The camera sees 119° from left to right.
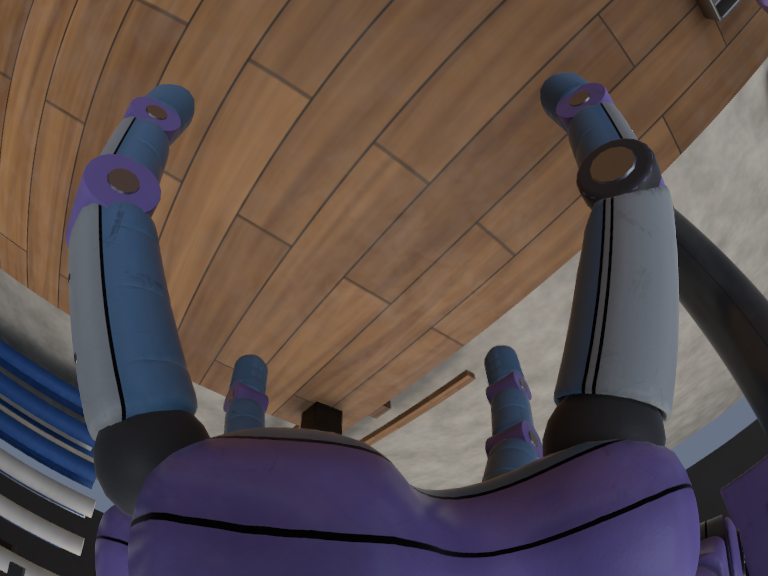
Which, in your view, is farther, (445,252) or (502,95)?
(445,252)

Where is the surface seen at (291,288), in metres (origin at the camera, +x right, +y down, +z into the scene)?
(-0.126, 0.001, 0.491)

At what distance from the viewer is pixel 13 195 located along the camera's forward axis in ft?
1.142

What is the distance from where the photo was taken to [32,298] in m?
1.429

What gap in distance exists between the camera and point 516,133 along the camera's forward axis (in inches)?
14.39

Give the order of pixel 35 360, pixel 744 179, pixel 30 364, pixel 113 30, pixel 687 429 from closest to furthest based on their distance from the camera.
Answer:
pixel 113 30 < pixel 744 179 < pixel 30 364 < pixel 35 360 < pixel 687 429

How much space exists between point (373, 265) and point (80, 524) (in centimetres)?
836.5

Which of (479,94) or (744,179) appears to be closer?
(479,94)

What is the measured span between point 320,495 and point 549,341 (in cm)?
196.3

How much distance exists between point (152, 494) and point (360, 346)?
0.548 metres

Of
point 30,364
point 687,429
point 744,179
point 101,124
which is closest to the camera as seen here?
point 101,124

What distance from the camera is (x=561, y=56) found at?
306mm

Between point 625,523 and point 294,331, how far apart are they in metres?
0.539

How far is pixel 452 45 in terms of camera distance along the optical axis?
30.5cm

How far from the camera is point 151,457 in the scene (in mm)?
44

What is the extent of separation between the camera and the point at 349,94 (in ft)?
1.101

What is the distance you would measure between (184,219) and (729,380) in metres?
4.345

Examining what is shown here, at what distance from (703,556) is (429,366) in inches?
19.69

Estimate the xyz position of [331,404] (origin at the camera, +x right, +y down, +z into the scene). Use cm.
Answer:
(-10.0, 22.2, 67.3)

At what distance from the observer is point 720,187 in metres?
1.192

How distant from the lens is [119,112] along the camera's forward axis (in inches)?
12.37

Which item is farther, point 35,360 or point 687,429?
point 687,429

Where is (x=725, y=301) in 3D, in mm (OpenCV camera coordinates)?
(621, 25, 466)
